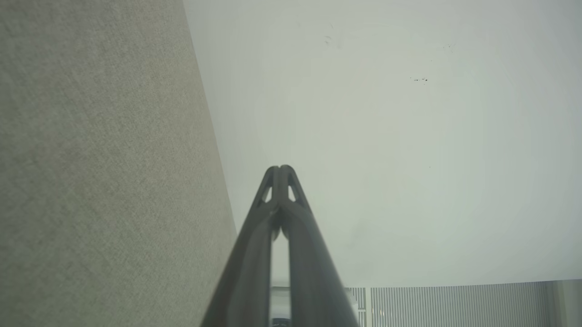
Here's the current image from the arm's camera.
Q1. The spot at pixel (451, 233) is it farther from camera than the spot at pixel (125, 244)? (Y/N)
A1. Y

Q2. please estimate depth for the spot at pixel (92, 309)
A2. 153 mm

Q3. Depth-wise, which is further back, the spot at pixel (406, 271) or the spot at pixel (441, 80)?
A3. the spot at pixel (406, 271)

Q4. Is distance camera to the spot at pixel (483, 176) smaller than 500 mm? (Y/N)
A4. N

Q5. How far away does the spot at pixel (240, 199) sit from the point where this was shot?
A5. 834 mm

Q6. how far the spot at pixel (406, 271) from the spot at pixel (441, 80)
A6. 908 mm

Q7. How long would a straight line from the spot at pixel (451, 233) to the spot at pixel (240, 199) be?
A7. 905 mm

